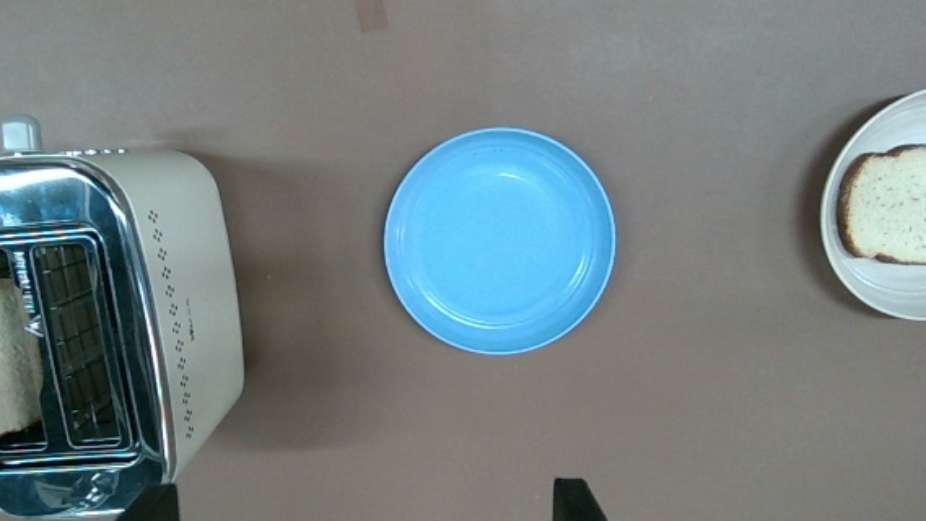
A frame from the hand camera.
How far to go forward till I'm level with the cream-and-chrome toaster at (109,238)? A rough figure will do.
approx. 24 cm
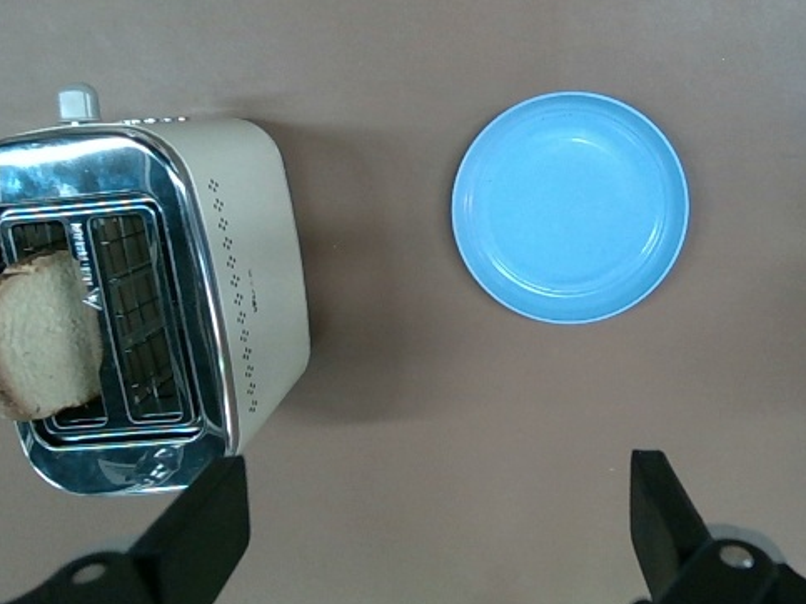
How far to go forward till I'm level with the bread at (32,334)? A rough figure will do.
approx. 22 cm
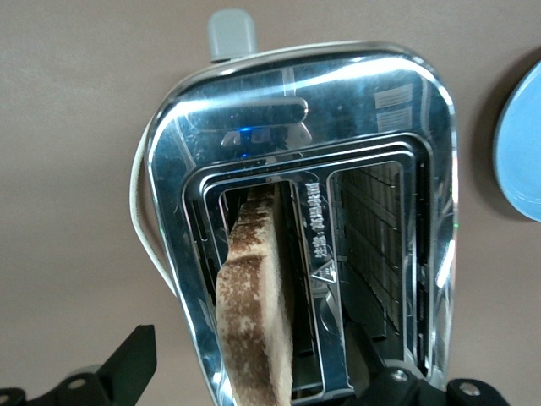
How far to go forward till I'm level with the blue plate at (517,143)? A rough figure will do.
approx. 19 cm
